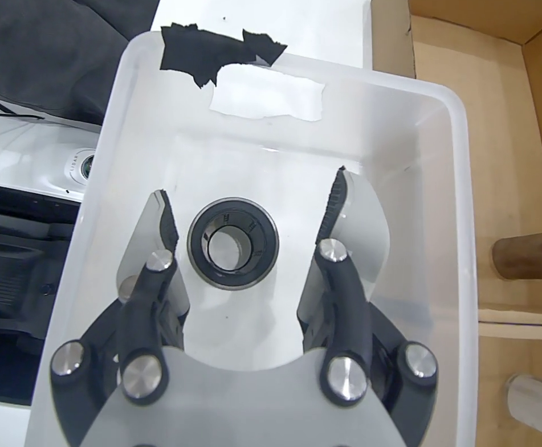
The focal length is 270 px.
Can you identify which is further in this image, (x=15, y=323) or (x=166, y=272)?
(x=15, y=323)

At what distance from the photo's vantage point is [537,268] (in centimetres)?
21.9

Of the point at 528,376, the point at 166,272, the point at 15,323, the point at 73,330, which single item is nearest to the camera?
the point at 166,272

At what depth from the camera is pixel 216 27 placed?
9.79 inches

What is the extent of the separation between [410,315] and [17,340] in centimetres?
63.3

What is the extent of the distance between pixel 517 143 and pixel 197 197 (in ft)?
1.11

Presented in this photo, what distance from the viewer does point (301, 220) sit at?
236 millimetres

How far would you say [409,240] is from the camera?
18.5 cm

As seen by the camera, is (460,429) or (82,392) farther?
(460,429)

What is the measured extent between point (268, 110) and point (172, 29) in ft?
0.26

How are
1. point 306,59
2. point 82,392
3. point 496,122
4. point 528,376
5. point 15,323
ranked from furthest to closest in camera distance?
point 15,323 → point 496,122 → point 528,376 → point 306,59 → point 82,392

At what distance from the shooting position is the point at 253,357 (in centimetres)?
21.7

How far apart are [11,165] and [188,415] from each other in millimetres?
548

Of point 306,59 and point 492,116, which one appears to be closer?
point 306,59

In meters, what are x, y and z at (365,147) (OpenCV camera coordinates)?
(0.080, -0.065, 0.231)

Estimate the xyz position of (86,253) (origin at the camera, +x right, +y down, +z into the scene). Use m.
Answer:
(-0.082, 0.014, 0.118)

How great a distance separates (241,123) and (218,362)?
0.18 metres

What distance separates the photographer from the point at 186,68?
5.97 inches

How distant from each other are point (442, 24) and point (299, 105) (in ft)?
0.85

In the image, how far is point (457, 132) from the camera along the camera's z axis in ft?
0.51

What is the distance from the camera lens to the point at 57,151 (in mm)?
420

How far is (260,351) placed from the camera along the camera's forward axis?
21.9 cm

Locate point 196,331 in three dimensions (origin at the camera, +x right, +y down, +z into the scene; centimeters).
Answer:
(-5.7, 8.1, 21.2)
